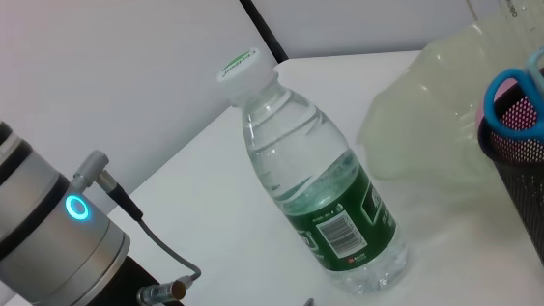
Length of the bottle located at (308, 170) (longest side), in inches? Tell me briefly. At full length, the bottle located at (308, 170) measures close to 7.0 inches.
